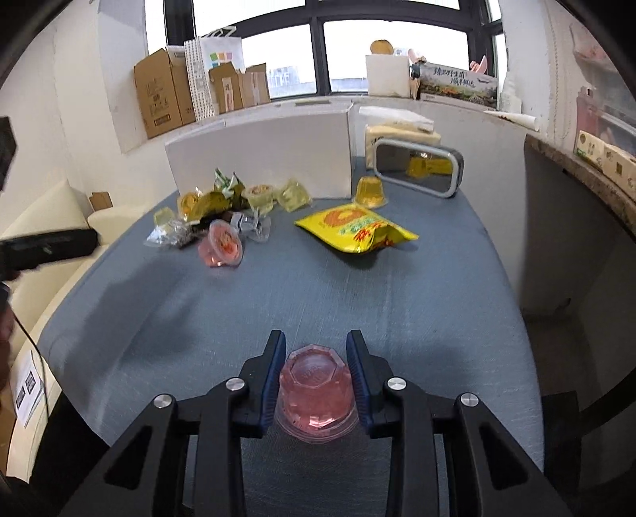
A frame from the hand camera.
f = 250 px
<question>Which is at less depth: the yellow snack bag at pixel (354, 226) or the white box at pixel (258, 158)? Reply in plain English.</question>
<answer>The closer one is the yellow snack bag.</answer>
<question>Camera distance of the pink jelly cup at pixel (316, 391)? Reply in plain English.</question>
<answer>94 mm.</answer>
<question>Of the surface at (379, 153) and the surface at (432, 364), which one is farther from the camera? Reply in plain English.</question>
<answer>The surface at (379, 153) is the farther one.</answer>
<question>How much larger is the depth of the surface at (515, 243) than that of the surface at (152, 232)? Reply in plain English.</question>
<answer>My estimate is 262 mm.</answer>
